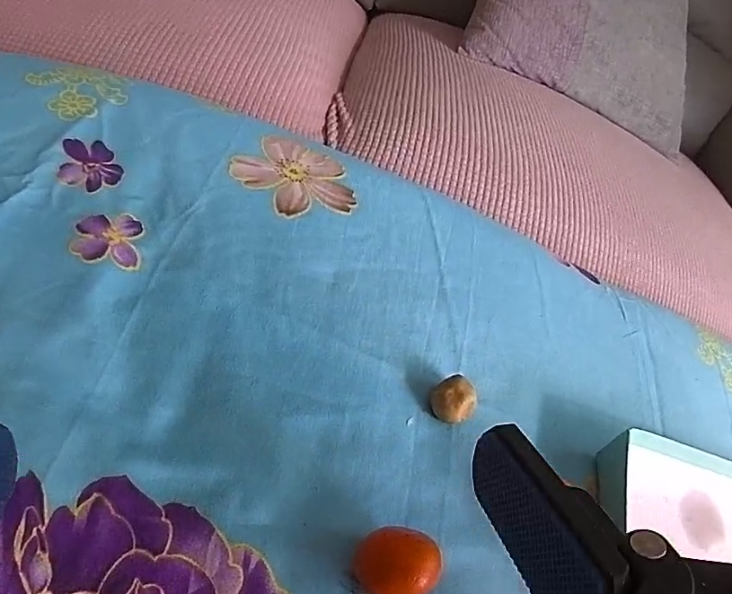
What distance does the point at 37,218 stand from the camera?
25.4 centimetres

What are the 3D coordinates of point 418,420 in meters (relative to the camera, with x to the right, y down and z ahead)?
(0.029, 0.064, 0.283)

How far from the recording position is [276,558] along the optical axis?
0.20 metres

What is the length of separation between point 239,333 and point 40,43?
0.36m

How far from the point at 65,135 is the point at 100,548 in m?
0.26

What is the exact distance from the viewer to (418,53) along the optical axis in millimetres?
683

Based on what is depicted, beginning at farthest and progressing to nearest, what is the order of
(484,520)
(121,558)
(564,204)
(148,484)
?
(564,204) > (484,520) > (148,484) > (121,558)

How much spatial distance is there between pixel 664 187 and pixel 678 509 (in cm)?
49.2

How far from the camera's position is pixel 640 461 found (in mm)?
316

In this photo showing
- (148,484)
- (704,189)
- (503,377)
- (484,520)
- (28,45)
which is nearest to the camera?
(148,484)

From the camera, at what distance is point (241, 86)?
461mm

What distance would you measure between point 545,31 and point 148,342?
2.311ft

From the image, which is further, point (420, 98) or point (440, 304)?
point (420, 98)

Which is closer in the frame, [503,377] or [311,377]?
[311,377]

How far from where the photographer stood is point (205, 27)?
0.49 metres

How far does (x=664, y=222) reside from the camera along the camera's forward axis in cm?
59.0

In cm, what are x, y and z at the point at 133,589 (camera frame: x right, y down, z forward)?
(-7.9, 11.1, 17.0)

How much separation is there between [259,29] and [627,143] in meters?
0.53

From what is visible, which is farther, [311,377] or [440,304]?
[440,304]

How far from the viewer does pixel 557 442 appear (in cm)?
31.3

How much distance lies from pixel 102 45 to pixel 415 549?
1.526 ft

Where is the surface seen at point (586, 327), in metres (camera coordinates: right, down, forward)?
(0.168, 0.025, 0.395)

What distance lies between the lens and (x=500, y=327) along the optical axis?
0.35 m
